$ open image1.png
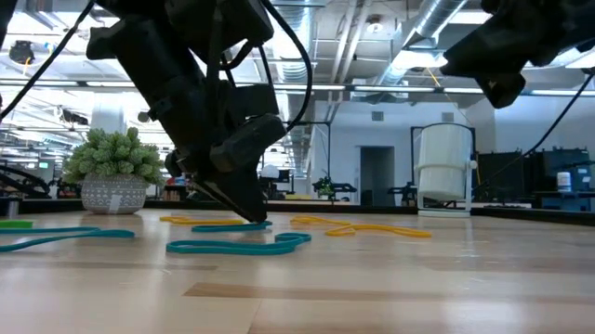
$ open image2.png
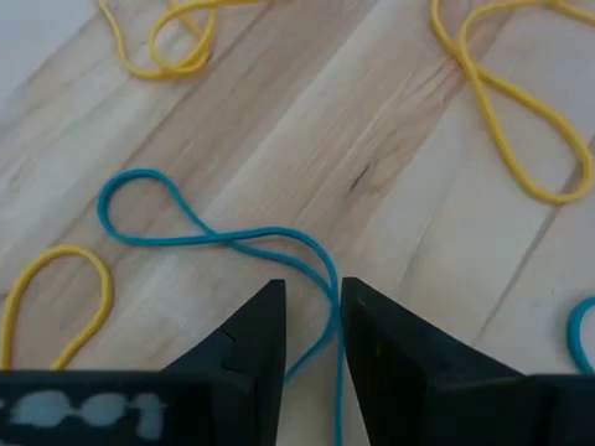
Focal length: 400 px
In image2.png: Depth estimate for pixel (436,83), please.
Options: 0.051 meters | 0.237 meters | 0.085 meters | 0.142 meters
0.142 meters
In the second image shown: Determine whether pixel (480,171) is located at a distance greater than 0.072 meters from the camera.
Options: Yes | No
Yes
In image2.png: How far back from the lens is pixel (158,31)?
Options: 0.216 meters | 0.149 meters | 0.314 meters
0.149 meters
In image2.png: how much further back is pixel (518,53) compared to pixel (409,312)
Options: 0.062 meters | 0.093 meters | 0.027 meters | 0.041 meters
0.062 meters
